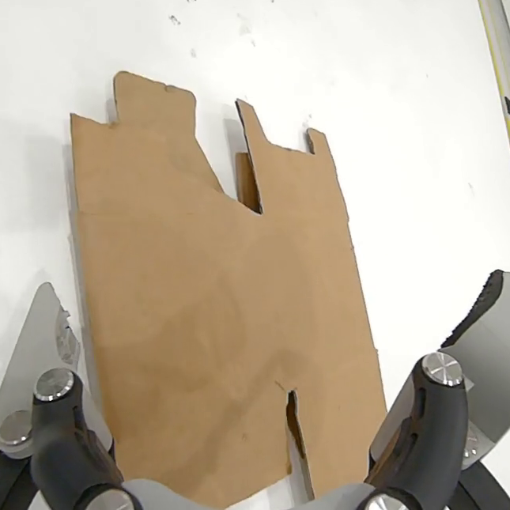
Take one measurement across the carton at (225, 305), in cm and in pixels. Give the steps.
Real size ≈ 18.5 cm
Opposite edges: (190, 92), (257, 491)
Size in pixels = √((257 - 190)² + (491 - 92)²) = 405 px
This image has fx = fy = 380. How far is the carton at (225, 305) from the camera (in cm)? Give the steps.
Distance from the camera = focal length × real size / size in pixels = 380 × 18.5 / 405 = 17.4 cm
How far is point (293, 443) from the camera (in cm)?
18.5
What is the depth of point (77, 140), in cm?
14.4
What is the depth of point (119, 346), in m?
0.141
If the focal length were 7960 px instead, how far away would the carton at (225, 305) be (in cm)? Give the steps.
Distance from the camera = focal length × real size / size in pixels = 7960 × 18.5 / 405 = 363.6 cm
